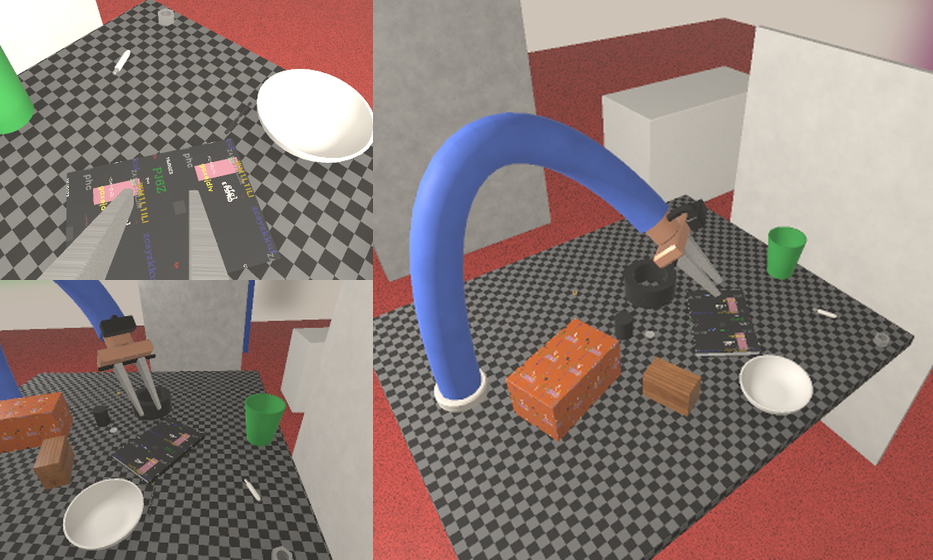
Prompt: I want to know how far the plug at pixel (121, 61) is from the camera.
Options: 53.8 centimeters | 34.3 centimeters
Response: 34.3 centimeters

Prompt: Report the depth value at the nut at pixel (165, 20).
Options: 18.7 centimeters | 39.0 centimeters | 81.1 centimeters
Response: 39.0 centimeters

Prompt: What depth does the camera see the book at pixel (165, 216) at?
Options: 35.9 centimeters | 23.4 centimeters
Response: 23.4 centimeters

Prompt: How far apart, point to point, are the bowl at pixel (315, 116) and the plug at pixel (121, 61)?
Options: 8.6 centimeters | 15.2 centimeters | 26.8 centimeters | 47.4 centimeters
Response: 26.8 centimeters

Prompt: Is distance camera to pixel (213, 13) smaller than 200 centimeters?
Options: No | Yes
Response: Yes

